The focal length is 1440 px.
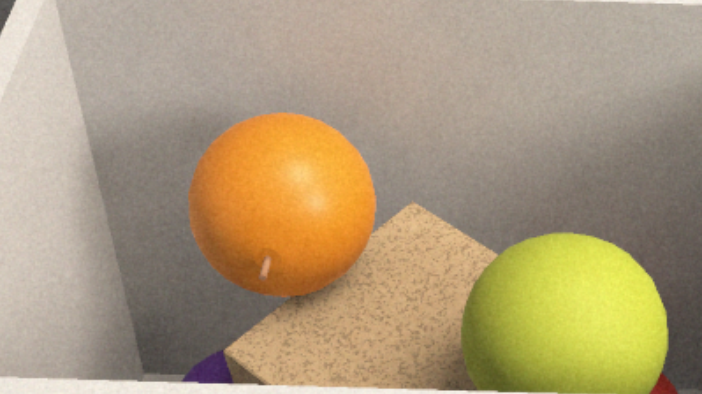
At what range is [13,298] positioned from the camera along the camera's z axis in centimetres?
50.0

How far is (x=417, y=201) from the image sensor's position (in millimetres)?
587

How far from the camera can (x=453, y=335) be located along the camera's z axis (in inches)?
19.95

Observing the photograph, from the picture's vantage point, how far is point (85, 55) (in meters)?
0.552

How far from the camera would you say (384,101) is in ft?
1.811

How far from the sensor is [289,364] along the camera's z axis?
1.671ft
